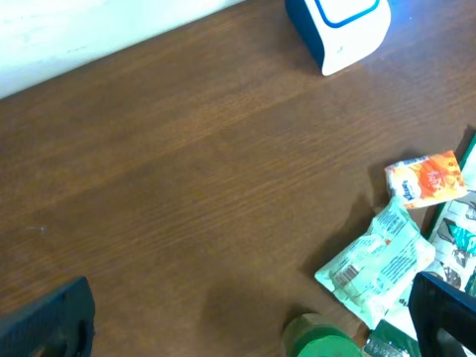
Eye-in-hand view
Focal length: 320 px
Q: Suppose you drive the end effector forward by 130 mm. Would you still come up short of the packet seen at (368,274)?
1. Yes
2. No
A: 1
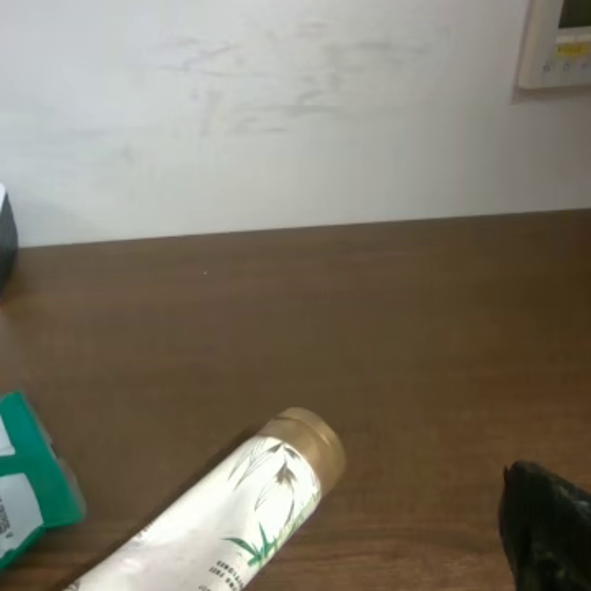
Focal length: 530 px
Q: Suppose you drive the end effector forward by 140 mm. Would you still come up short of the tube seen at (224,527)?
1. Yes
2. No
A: 2
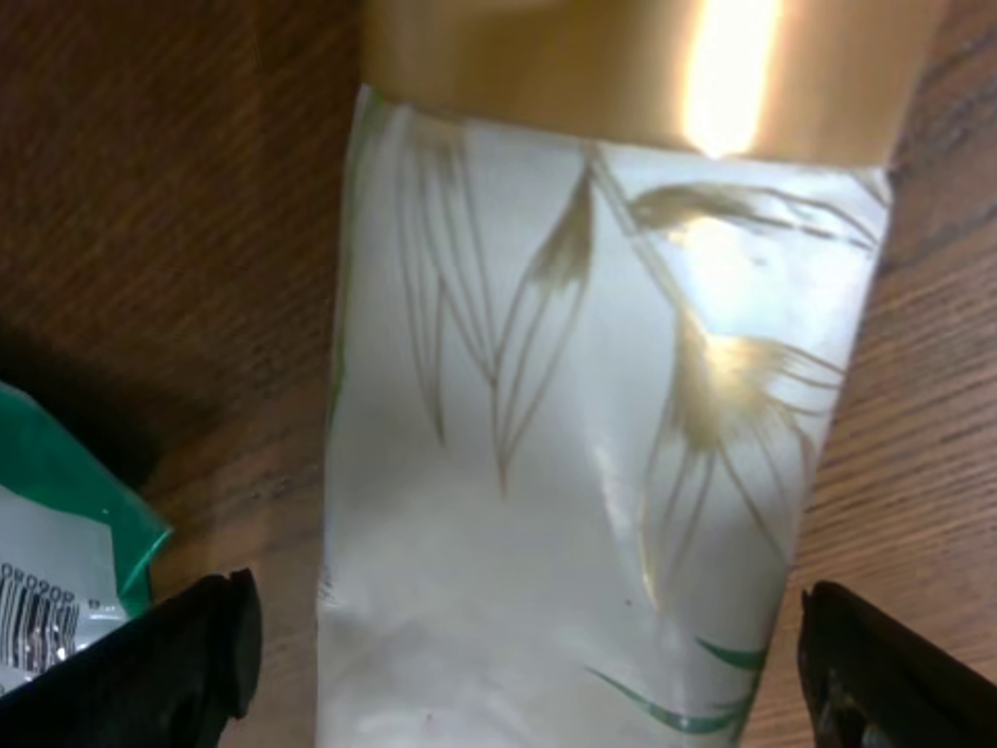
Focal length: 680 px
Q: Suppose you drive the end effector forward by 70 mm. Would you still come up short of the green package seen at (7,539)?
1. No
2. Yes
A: 1
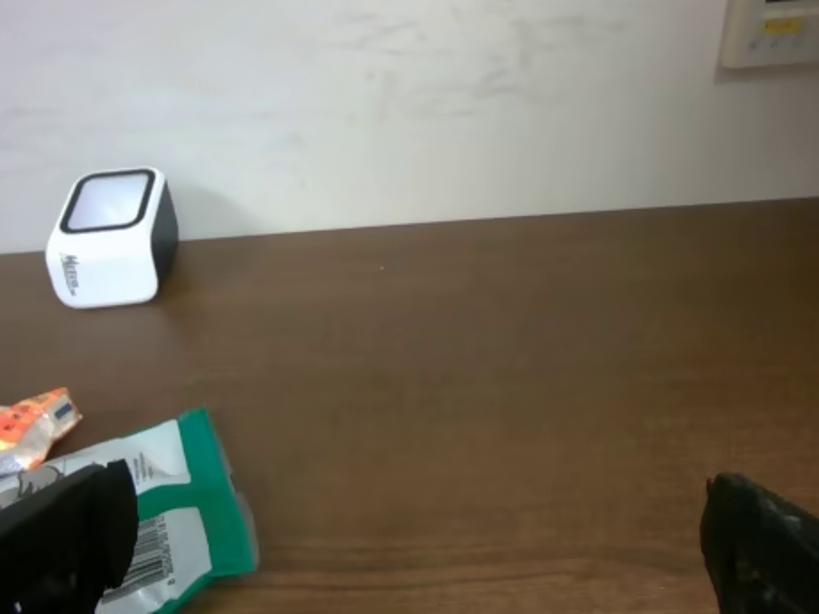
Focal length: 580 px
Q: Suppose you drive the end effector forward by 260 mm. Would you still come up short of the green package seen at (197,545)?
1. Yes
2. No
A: 2
